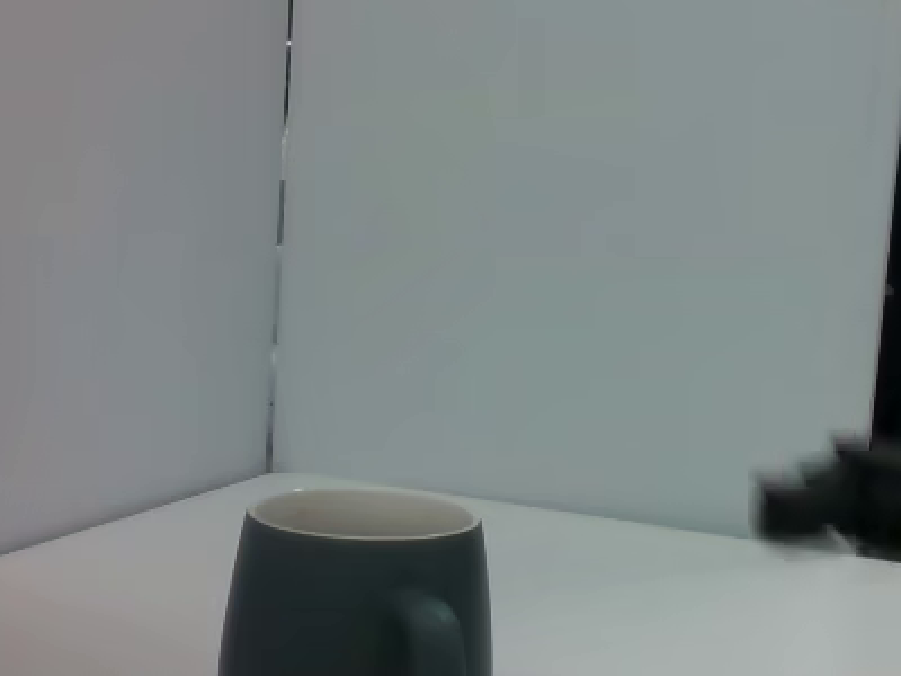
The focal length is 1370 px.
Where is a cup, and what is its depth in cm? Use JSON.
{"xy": [357, 614], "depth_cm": 44.2}
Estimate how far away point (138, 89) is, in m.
0.767
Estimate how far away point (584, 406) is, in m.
0.881
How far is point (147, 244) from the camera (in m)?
0.793
